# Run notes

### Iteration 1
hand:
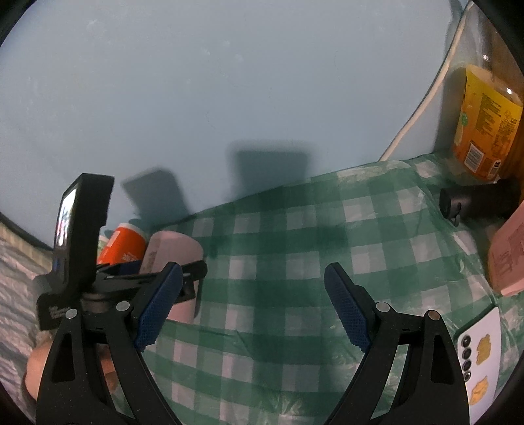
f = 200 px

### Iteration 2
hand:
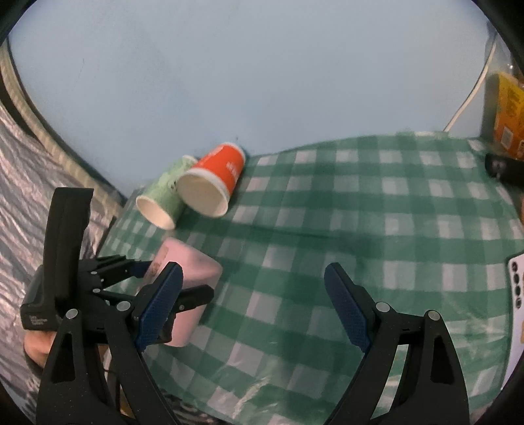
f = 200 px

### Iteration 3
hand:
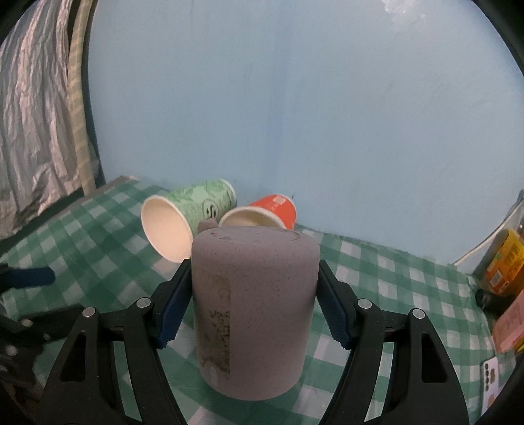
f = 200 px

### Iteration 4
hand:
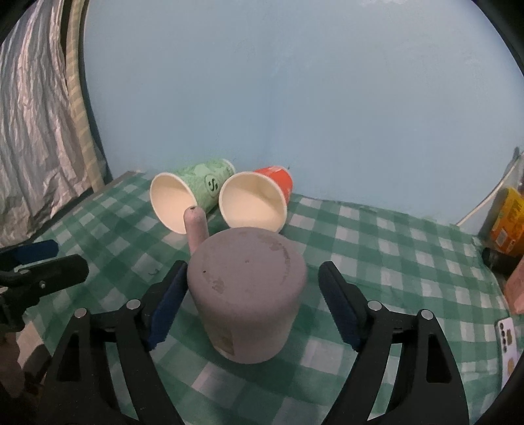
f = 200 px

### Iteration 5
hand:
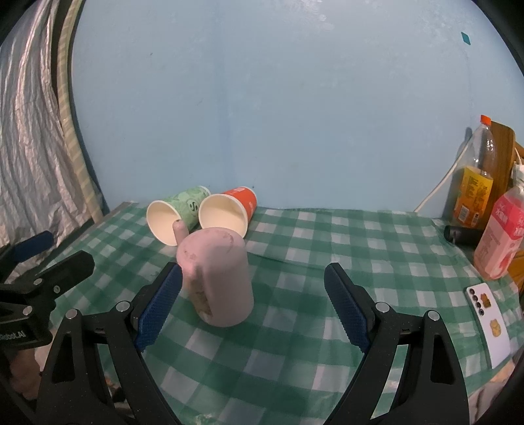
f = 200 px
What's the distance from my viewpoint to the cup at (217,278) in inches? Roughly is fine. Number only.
6

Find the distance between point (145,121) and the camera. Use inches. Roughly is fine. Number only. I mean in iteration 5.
16

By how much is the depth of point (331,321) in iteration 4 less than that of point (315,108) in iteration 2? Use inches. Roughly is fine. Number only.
4

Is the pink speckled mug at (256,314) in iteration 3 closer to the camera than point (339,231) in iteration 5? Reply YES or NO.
YES

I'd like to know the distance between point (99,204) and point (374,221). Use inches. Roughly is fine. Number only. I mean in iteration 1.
10

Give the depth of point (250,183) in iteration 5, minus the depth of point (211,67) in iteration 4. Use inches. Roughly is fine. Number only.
6

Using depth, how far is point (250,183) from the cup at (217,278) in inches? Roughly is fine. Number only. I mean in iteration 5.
11

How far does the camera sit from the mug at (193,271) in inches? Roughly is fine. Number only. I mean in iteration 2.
7

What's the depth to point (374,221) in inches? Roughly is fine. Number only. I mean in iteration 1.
8

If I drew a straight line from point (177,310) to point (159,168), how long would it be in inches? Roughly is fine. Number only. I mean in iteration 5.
14

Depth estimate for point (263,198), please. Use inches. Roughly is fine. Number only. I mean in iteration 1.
10

